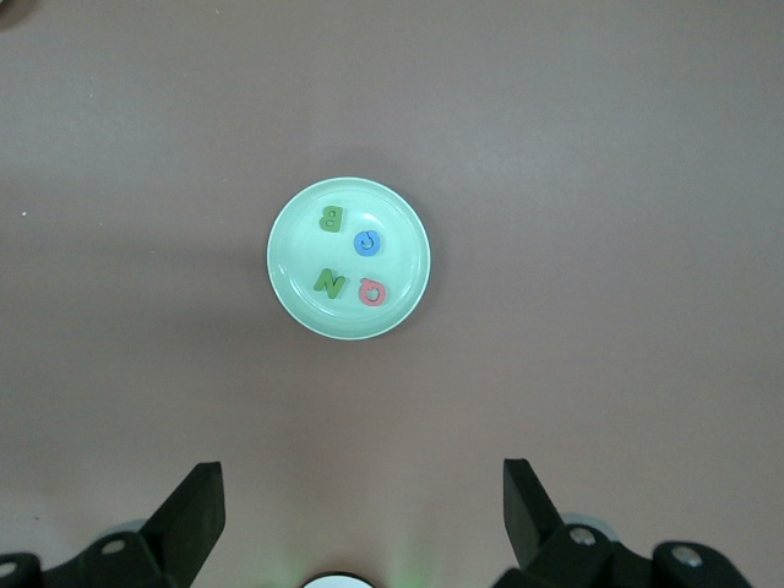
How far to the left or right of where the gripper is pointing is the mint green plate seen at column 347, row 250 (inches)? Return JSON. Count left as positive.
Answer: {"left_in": 1.7}
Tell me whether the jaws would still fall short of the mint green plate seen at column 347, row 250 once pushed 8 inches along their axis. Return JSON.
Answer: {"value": true}
